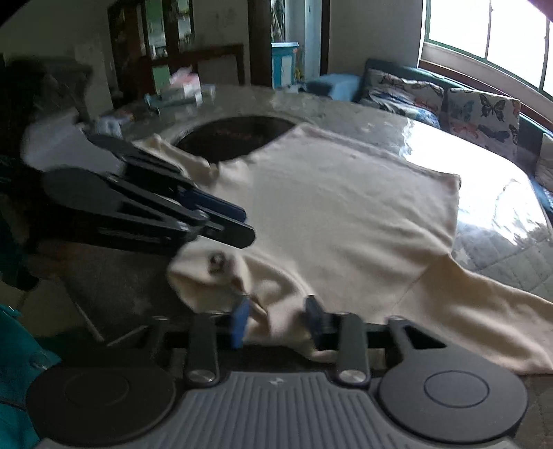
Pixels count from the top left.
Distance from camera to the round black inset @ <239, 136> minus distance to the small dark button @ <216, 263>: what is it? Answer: 8.8 inches behind.
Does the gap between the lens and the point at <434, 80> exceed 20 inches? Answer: Yep
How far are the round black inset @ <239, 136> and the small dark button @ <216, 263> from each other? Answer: Roughly 11.9 inches.
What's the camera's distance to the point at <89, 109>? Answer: Somewhere near 116.9 inches.
